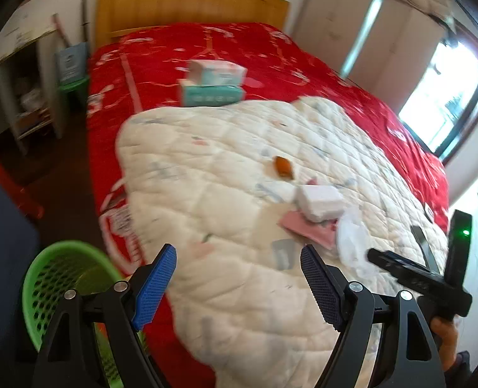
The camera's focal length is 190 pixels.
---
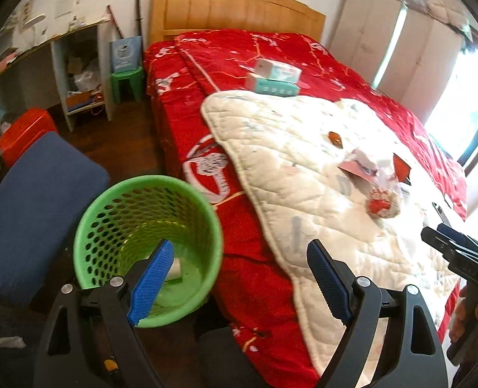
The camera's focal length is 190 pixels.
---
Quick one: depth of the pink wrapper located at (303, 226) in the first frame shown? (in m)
Around 0.244 meters
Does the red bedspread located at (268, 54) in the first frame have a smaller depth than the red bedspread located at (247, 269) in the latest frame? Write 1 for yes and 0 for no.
0
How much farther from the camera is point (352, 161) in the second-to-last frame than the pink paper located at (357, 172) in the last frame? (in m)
0.137 meters
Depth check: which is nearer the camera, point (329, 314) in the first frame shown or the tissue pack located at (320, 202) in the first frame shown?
Point (329, 314) in the first frame shown
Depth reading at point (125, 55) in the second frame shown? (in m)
Around 1.003 meters
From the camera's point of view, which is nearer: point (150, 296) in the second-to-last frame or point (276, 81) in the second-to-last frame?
Point (150, 296) in the second-to-last frame
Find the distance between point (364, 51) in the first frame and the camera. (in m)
Around 1.213 meters
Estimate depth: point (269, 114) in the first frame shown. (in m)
Around 0.453 meters
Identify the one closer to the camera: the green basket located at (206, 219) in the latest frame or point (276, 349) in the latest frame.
Point (276, 349) in the latest frame
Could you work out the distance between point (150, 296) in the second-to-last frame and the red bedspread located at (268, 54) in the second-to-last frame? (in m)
Around 1.445 meters
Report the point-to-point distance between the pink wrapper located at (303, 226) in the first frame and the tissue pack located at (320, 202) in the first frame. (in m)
Around 0.039 meters
